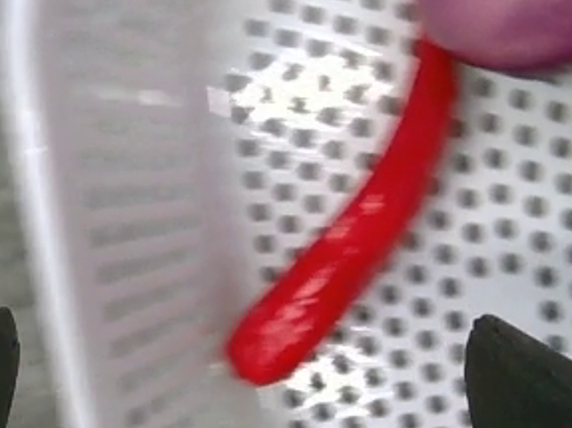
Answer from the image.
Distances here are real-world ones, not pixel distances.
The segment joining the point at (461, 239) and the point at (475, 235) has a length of 0.2 inches.
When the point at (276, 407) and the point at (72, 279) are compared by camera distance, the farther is the point at (276, 407).
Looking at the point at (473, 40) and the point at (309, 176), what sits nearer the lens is the point at (473, 40).
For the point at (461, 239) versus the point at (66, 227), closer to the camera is the point at (66, 227).
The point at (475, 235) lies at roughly 10.6 inches from the camera.
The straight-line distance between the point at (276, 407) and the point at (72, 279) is 4.3 inches.
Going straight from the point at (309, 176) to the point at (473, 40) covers 3.6 inches.
